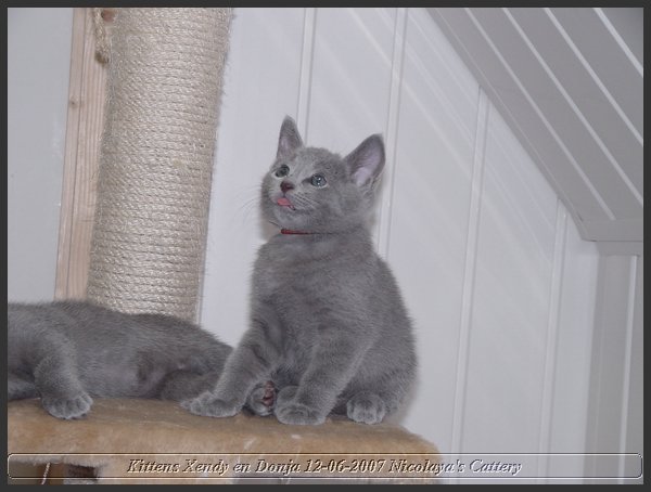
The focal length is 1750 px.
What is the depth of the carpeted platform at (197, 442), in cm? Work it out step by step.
Opposite edges: (8, 442), (429, 442)
Actual size ≈ 27.3 cm
Apparent size = 429 - 8 = 421 px
Distance = focal length * actual size / apparent size = 1750 * 27.3 / 421 = 113.5 cm
